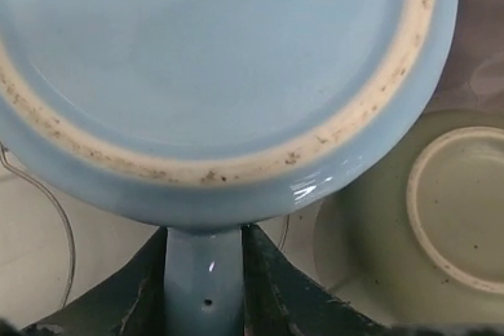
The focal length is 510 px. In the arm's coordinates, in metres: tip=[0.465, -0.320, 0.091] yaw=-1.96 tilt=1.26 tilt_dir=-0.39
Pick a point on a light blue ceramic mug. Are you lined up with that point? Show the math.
Light blue ceramic mug: at (199, 39)
Going straight down, the gripper lands at: (212, 234)
Offset right in the picture ≈ -0.002 m
Offset up in the picture ≈ 0.016 m
Picture right, in the arm's axes = (cos(yaw), sin(yaw)) = (cos(-1.96), sin(-1.96)) = (-0.379, -0.925)
Picture up, in the arm's axes = (-sin(yaw), cos(yaw)) = (0.925, -0.379)
Move = offset right × picture right + offset up × picture up = -0.002 × (-0.379, -0.925) + 0.016 × (0.925, -0.379) = (0.016, -0.004) m
New position = tip + move = (0.465, -0.320) + (0.016, -0.004) = (0.481, -0.324) m
Length of the move = √(0.016² + (-0.004)²) = 0.016 m
Lined up (within 0.02 m)? 0.016 < 0.02, so yes
